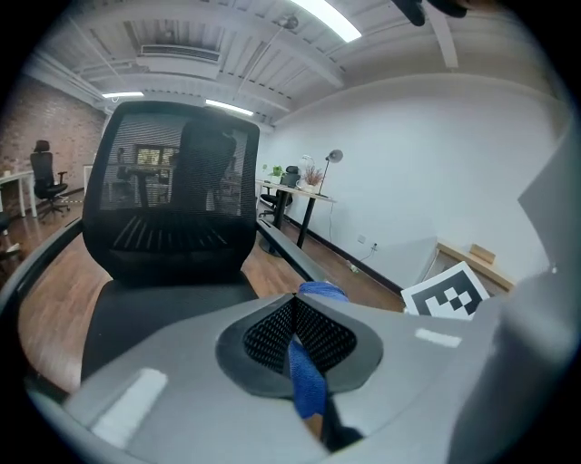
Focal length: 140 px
[INFO] point (x=198, y=207) depth: 0.33 metres.
[INFO] point (x=242, y=199) vs point (x=360, y=286) nearer: Point (x=242, y=199).
[INFO] point (x=348, y=292) depth: 1.17 metres.
[INFO] camera-nearest of point (x=182, y=158) and point (x=384, y=242): Point (x=182, y=158).
[INFO] point (x=385, y=291) depth estimate: 1.27 metres.
